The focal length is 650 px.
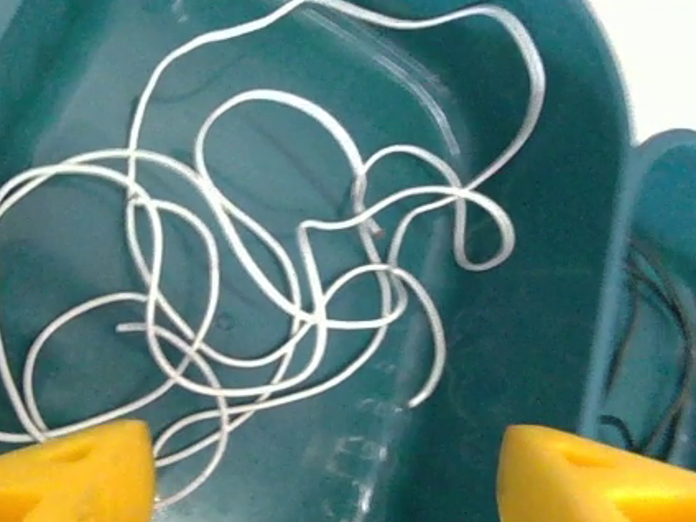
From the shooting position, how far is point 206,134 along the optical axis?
18.9 centimetres

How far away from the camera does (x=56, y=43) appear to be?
14.8 cm

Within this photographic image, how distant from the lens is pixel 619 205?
18.8cm

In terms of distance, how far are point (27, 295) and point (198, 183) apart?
5.6cm

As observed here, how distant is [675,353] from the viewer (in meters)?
0.309

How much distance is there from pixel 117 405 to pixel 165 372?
0.049 ft

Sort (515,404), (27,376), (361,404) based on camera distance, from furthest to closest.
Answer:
(361,404) > (515,404) > (27,376)

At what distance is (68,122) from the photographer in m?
0.168

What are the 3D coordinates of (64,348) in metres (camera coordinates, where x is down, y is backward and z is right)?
(0.022, -0.164, -0.073)

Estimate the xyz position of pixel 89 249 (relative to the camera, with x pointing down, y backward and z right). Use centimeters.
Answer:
(-0.3, -16.9, -6.9)

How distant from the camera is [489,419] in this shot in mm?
194

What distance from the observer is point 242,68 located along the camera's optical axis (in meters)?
0.196

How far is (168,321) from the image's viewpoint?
180 mm

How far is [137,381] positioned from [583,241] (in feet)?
0.434

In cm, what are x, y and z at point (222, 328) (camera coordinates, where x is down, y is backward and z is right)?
(1.9, -18.8, -3.6)

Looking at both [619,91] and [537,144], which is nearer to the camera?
[619,91]

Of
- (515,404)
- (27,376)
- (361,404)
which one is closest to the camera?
(27,376)

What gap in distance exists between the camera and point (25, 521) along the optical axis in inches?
2.57

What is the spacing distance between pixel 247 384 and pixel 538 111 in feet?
0.417

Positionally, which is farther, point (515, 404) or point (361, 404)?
point (361, 404)

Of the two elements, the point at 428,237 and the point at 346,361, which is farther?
the point at 428,237

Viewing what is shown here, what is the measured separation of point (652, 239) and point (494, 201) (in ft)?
0.354

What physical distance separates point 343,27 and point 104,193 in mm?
97
